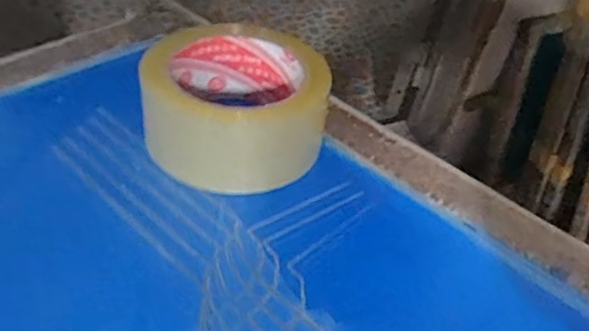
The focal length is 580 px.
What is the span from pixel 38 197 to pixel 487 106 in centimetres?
98.6

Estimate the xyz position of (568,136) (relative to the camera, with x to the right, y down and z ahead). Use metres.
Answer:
(0.539, -0.057, 1.144)

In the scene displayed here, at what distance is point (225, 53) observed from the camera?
0.359m

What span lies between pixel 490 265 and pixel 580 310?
45 mm

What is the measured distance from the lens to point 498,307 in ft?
0.929

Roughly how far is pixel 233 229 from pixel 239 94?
11.5 cm

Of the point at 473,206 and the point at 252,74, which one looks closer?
the point at 473,206

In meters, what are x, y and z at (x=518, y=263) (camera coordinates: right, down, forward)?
(0.115, 0.050, 0.299)

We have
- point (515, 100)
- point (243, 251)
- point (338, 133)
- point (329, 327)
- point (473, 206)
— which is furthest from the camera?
point (515, 100)

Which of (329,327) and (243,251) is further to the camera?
(243,251)

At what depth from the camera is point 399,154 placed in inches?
13.99

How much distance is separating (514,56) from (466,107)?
0.426 ft

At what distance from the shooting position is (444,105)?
3.946 feet

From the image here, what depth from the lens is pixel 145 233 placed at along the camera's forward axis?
0.299m

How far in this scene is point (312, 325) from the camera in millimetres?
261

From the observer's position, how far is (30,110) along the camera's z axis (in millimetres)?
346

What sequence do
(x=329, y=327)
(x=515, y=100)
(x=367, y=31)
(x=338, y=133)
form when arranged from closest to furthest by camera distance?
(x=329, y=327), (x=338, y=133), (x=515, y=100), (x=367, y=31)

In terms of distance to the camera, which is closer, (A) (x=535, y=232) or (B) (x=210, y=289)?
(B) (x=210, y=289)

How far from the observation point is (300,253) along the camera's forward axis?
290 mm

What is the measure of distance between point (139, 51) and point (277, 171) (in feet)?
0.521

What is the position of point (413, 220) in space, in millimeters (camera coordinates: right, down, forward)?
(64, 30, 316)

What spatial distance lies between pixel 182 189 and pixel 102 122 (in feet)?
0.254

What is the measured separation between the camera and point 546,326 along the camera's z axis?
275mm
